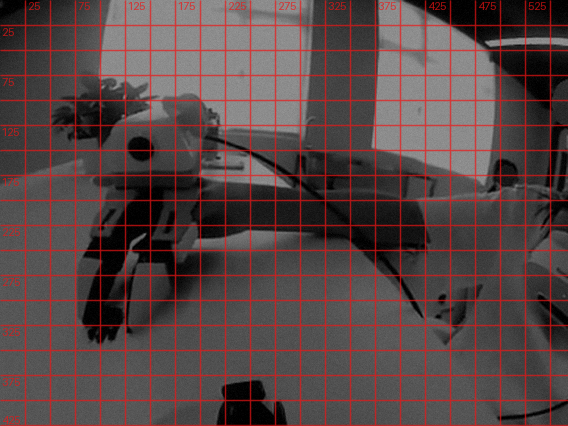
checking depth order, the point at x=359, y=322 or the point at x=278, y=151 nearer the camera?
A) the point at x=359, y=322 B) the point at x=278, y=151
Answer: A)
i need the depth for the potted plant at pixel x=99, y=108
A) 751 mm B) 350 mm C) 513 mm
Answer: A)
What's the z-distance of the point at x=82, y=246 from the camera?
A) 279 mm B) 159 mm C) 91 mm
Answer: A)
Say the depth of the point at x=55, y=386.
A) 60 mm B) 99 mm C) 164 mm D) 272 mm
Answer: B)
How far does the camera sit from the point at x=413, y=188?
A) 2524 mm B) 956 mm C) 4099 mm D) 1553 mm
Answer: A)
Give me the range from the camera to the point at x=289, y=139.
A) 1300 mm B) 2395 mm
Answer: B)
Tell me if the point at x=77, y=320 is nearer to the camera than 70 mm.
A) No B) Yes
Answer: A)
